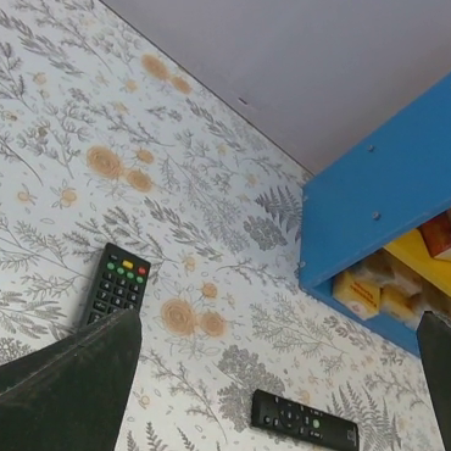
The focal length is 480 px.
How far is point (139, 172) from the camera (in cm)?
52.9
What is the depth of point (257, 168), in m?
0.687
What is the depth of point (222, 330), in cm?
51.0
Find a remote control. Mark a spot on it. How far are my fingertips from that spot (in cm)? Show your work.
Where the fingertips would meet: at (279, 324), depth: about 14.9 cm
Remote control: at (273, 413), depth: about 48.9 cm
Ahead = object depth - fingertip depth = 48.9 - 14.9 = 34.0 cm
Right of the fingertips: about -0.9 cm
Down from the fingertips: about 13.3 cm
Total distance = sqrt(ahead^2 + right^2 + down^2) = sqrt(34.0^2 + (-0.9)^2 + 13.3^2) = 36.5 cm
